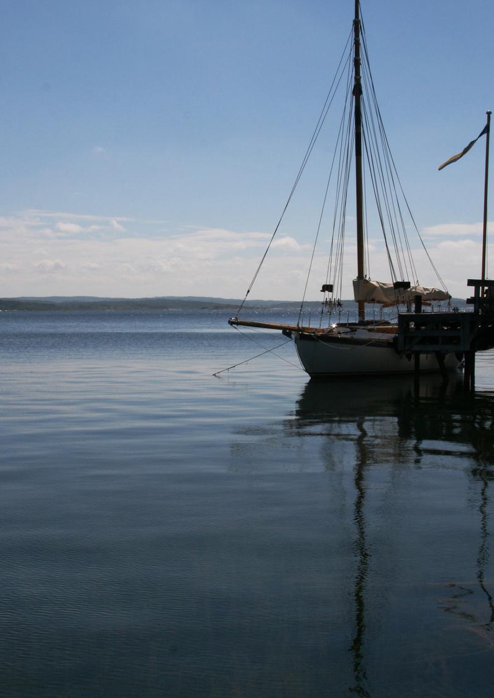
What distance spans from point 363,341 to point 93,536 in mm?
24533

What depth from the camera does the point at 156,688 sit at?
20.9 feet

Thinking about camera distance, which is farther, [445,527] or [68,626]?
[445,527]

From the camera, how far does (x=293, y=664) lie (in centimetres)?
676

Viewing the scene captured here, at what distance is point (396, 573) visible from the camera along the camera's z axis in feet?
29.8

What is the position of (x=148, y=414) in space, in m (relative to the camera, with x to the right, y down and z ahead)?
(-2.94, 1.96, 22.95)

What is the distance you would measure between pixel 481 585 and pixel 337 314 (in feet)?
111

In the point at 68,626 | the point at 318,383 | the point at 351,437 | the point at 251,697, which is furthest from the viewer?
the point at 318,383

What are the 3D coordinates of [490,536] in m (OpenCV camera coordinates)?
(3.31, 2.54, 10.48)

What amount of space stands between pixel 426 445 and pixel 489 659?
11738 millimetres

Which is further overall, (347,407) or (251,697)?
(347,407)

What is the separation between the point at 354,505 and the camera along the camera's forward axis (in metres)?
12.3

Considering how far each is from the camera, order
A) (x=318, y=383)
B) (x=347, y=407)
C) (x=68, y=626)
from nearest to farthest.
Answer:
(x=68, y=626) → (x=347, y=407) → (x=318, y=383)

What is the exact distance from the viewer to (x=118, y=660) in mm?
6854

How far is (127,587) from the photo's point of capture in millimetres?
8619

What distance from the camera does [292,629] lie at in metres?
7.47

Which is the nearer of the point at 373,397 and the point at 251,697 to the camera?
the point at 251,697

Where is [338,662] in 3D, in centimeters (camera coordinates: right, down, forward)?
(81, 275, 680)

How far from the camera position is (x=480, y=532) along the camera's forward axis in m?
10.6

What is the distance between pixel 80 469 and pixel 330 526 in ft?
19.2

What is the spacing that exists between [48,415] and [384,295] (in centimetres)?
1825

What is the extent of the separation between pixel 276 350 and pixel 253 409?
131 ft

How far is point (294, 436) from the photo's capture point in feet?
63.9
